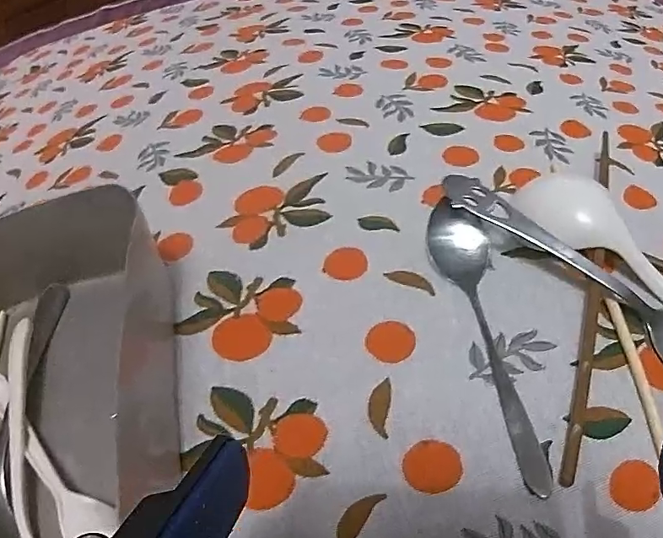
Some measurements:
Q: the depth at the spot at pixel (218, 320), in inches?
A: 9.2 in
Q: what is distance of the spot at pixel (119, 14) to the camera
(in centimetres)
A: 97.3 cm
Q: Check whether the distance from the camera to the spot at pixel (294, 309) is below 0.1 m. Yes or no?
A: No
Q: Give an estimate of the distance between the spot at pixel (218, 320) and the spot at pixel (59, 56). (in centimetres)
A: 49.6 cm
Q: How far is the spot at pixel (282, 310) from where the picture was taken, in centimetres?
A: 23.2 cm
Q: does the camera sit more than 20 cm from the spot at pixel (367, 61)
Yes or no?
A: Yes
